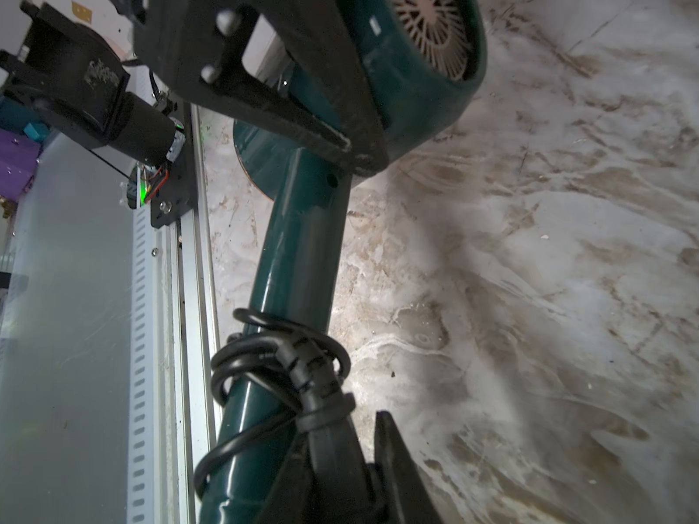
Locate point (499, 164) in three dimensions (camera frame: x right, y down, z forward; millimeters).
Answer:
(98, -59, 193)

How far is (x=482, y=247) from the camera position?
7.32 inches

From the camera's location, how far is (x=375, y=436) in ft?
0.289

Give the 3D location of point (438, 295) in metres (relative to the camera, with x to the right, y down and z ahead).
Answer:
(0.058, 0.020, 0.191)

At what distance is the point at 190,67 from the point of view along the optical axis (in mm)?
87

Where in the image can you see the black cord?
(285, 363)

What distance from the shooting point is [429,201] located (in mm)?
209

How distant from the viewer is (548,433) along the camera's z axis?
0.496 feet

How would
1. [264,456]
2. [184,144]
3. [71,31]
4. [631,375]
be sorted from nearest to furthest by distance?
[264,456] < [631,375] < [71,31] < [184,144]

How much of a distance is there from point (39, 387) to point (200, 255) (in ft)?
1.047

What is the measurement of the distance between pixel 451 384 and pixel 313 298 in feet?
0.386

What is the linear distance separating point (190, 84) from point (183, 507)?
0.975 feet

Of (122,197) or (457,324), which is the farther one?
(122,197)

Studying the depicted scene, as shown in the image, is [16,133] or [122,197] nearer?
[122,197]

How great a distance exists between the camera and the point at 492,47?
0.214m

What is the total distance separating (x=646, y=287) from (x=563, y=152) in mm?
82

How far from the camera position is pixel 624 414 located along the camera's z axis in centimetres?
14.0

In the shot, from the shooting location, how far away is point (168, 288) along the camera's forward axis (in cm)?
31.7
